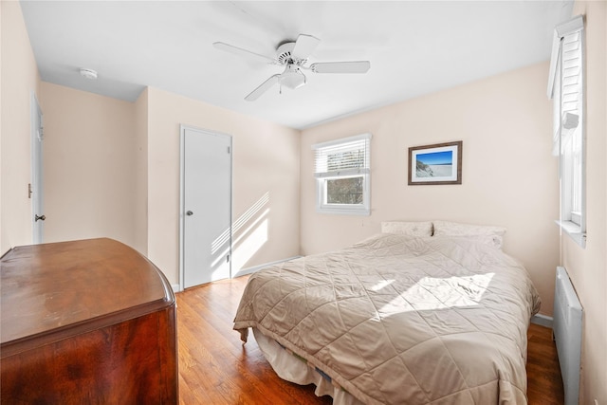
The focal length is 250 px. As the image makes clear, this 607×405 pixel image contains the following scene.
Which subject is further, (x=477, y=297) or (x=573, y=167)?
(x=573, y=167)

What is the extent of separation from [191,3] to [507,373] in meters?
2.59

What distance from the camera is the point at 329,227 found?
416 cm

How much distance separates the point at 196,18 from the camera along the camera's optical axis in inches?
71.7

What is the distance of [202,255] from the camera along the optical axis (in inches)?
133

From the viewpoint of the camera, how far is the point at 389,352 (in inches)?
44.7

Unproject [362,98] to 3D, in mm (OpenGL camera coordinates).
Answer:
(748, 1317, -3209)

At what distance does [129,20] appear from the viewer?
184cm

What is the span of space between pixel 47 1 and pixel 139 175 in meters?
1.89

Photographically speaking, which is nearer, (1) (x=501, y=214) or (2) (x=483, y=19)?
(2) (x=483, y=19)

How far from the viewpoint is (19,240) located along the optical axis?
1.62 meters

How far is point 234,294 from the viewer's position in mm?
3111

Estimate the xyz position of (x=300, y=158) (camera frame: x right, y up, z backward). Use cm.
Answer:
(-6, 80, -466)

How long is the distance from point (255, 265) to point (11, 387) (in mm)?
3694

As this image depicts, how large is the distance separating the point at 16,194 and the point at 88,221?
1.73 m

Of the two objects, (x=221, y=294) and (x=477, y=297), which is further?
(x=221, y=294)

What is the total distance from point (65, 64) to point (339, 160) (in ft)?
10.9

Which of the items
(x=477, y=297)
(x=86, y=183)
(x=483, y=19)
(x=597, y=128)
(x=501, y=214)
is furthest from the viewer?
(x=86, y=183)

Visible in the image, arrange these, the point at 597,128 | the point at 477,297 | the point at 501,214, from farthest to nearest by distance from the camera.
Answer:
the point at 501,214
the point at 477,297
the point at 597,128

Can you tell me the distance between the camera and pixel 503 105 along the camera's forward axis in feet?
8.37

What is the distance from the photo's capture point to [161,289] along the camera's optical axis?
0.68 metres

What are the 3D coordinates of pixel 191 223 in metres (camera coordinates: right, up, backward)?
(-1.45, -0.27, -3.28)

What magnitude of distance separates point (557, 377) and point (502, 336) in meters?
1.13
